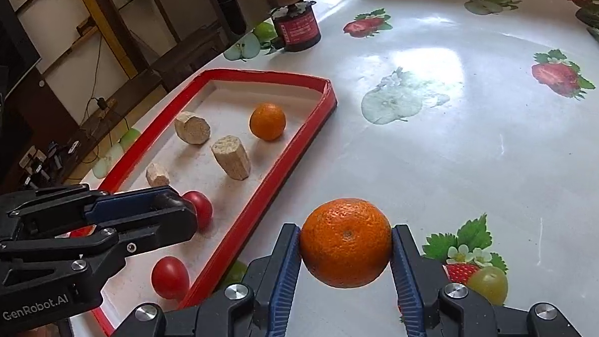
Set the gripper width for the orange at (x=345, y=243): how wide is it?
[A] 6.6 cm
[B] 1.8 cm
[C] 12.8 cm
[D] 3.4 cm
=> D
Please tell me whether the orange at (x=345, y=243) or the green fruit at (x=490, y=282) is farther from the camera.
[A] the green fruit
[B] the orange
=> A
